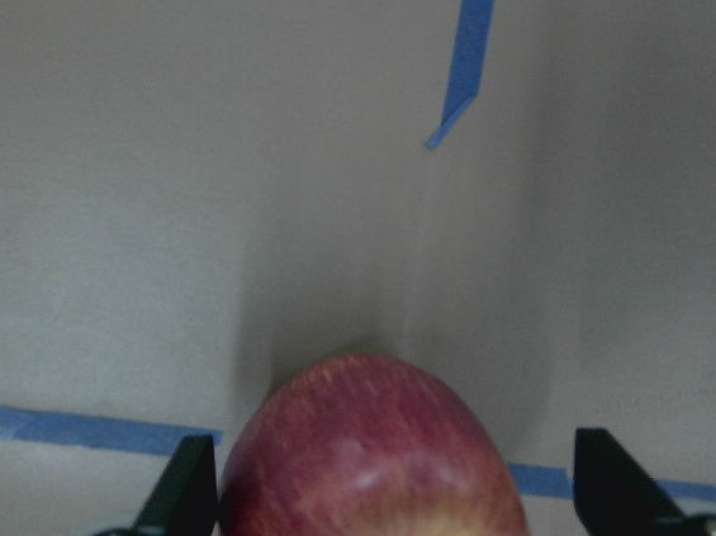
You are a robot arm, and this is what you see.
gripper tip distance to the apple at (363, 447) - 3.0 cm
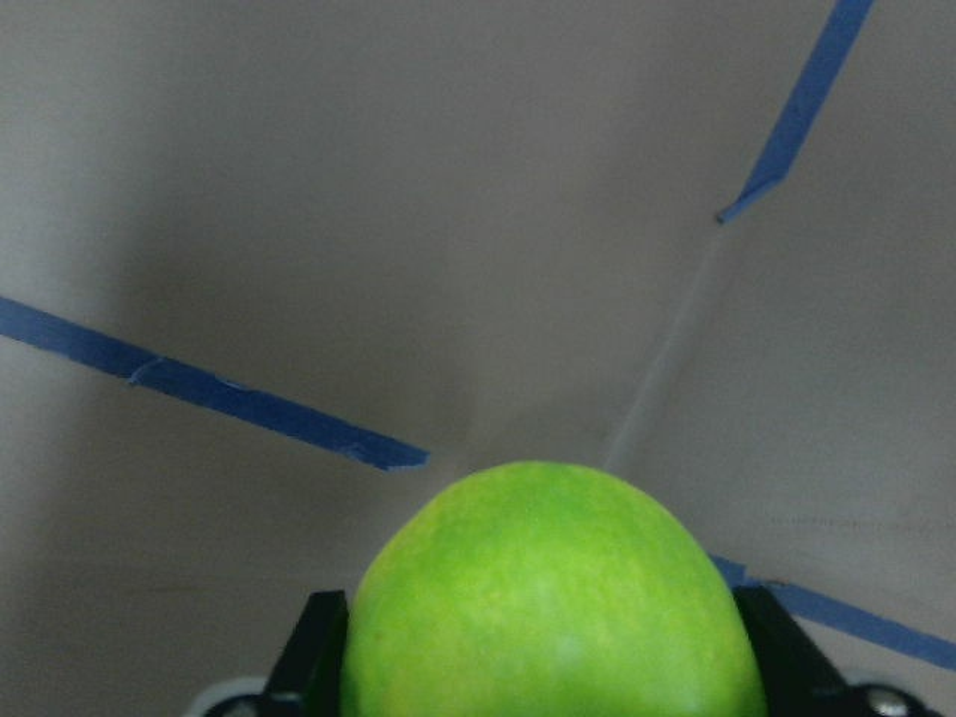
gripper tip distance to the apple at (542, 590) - 2.9 cm
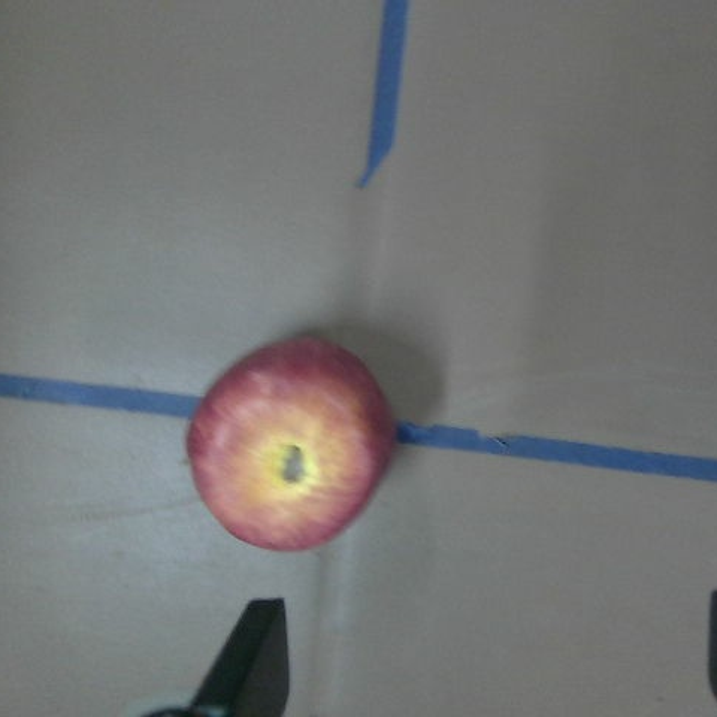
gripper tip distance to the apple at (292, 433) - 10.8 cm
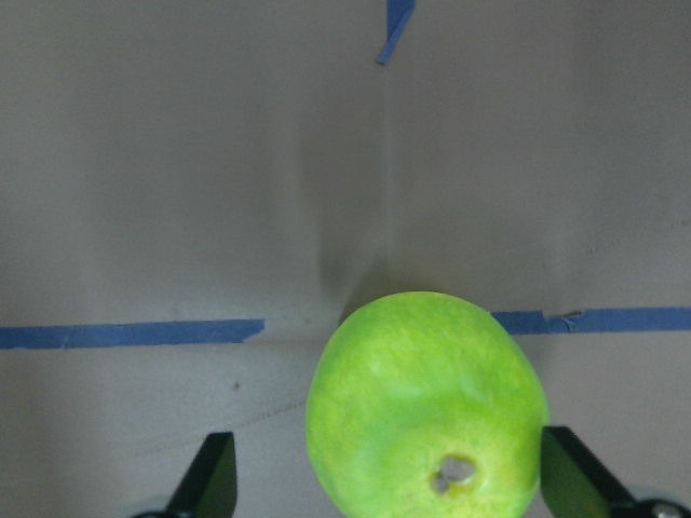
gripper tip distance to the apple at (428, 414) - 2.6 cm
